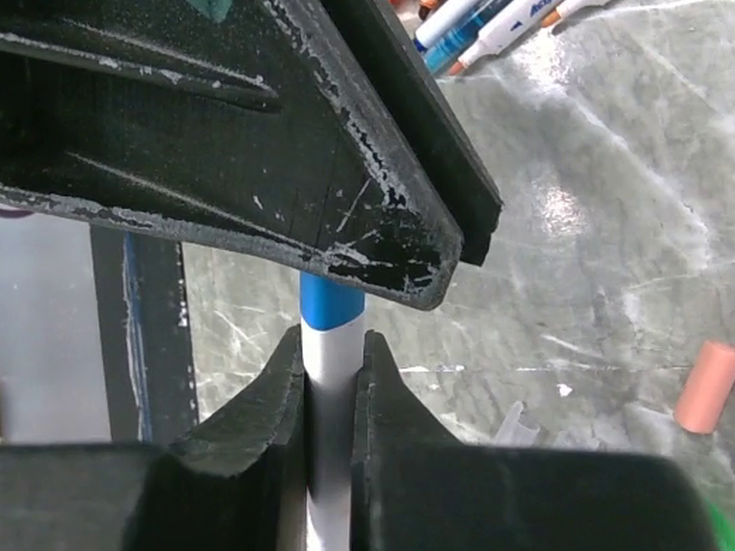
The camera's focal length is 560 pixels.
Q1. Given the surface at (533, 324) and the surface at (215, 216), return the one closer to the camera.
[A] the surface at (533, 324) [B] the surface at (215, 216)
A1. B

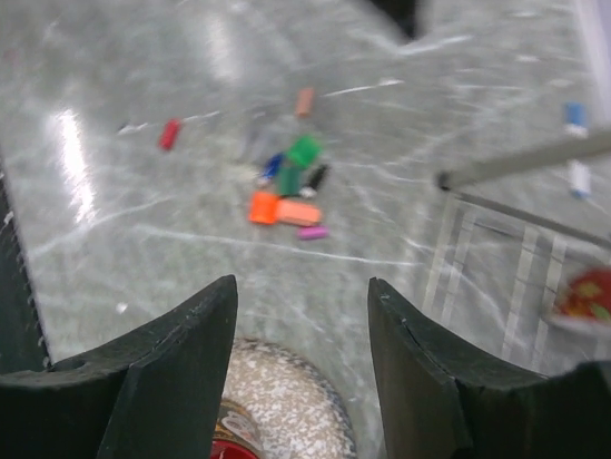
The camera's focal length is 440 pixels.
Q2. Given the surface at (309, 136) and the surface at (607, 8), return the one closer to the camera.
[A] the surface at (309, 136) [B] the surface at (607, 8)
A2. A

